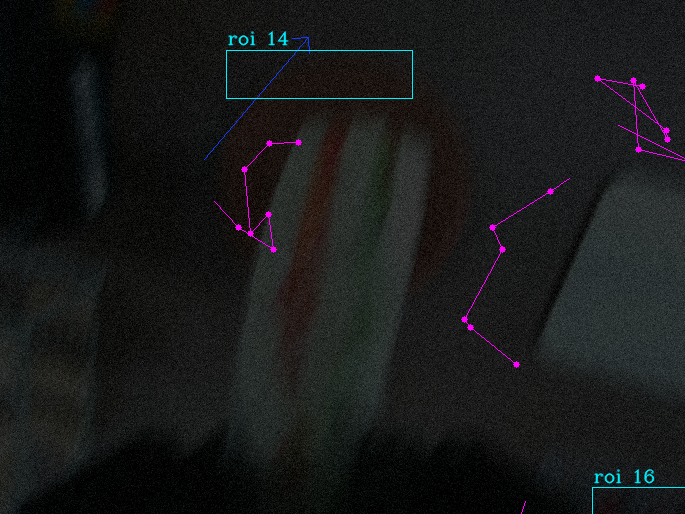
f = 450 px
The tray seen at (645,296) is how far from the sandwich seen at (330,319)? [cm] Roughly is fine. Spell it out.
sixty-one centimetres

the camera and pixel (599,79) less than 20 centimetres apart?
no

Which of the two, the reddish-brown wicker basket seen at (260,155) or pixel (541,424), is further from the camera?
pixel (541,424)

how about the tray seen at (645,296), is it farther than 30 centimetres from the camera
yes

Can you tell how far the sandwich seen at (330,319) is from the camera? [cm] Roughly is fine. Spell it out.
twelve centimetres

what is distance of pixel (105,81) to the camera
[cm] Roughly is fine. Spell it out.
fifty-six centimetres

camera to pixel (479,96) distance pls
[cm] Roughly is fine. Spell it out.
fifty-three centimetres

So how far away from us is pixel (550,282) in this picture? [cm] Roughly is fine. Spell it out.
fifty-nine centimetres

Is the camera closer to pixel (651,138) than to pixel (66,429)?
yes

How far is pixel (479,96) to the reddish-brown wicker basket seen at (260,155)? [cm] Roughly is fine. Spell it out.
twenty-seven centimetres

